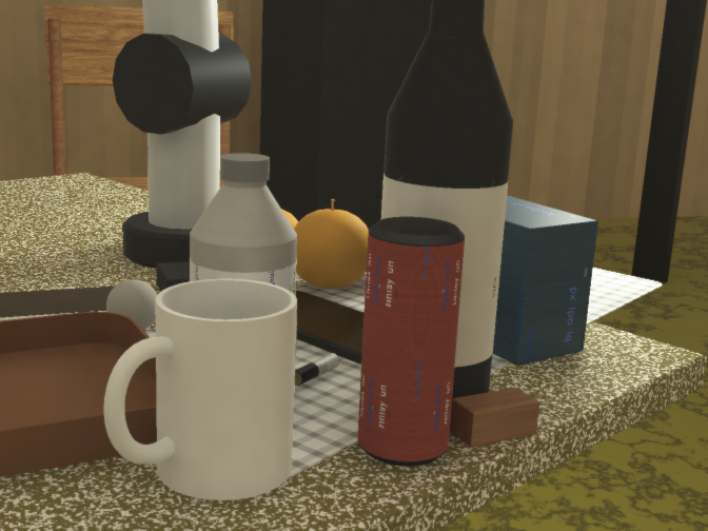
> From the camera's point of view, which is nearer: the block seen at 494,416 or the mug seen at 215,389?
mug
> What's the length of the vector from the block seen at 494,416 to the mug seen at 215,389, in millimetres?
181
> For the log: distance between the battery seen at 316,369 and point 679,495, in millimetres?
1411
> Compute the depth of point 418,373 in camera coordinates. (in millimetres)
524
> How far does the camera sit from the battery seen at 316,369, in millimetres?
657
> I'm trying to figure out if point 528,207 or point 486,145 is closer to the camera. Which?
point 486,145
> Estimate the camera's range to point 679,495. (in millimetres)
1853
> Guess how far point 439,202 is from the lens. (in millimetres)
556
